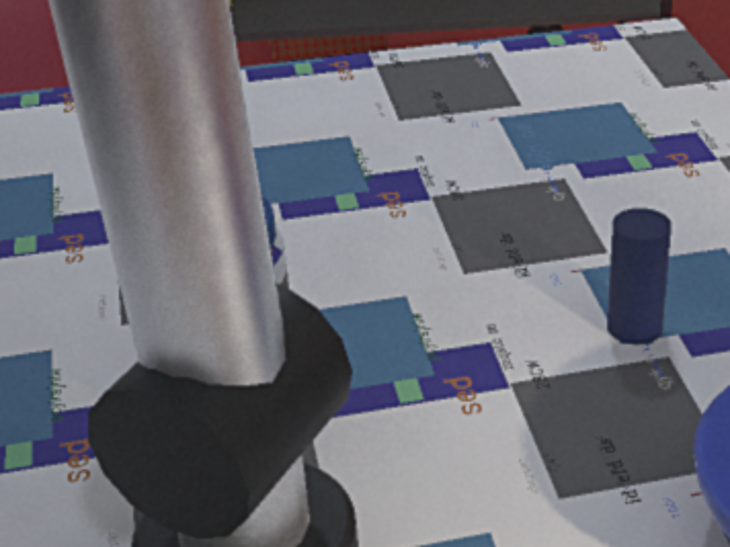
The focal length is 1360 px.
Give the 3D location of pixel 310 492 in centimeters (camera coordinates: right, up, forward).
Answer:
(-2.5, -10.2, 63.7)

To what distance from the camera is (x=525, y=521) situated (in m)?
0.659

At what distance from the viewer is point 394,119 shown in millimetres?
1009

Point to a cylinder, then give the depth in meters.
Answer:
[638,275], 0.742 meters

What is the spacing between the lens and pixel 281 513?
23.29 inches

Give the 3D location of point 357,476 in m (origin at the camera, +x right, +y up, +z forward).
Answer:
(-0.004, -0.103, 0.695)

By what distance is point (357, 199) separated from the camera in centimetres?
91.8

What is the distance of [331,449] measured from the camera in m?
0.713

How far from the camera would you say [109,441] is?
1.850 ft

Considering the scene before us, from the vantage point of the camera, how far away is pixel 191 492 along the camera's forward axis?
55.6 centimetres

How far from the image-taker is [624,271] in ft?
2.444
